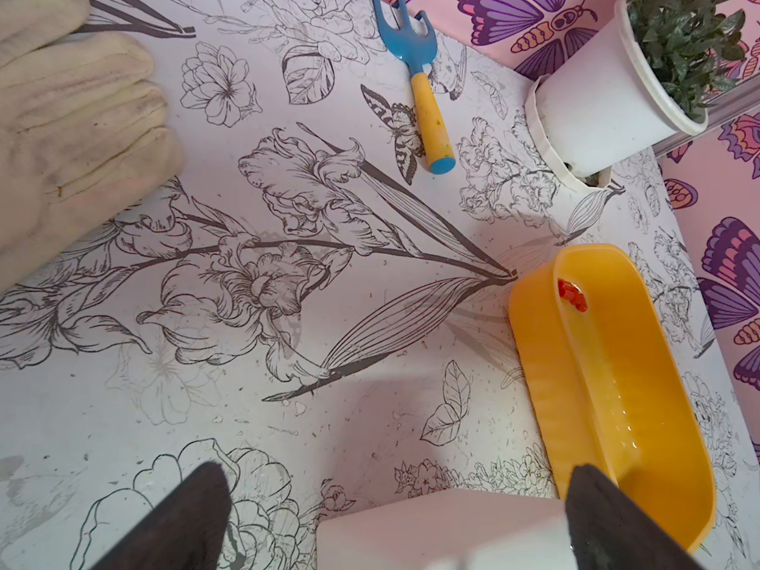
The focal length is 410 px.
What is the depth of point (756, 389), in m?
0.657
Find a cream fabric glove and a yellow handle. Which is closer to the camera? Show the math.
Cream fabric glove: at (3, 138), depth ≈ 20.8 cm
Yellow handle: at (434, 136), depth ≈ 38.4 cm
Depths: 20.8 < 38.4
Answer: cream fabric glove
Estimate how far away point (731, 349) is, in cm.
68.9
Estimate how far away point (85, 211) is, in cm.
21.7
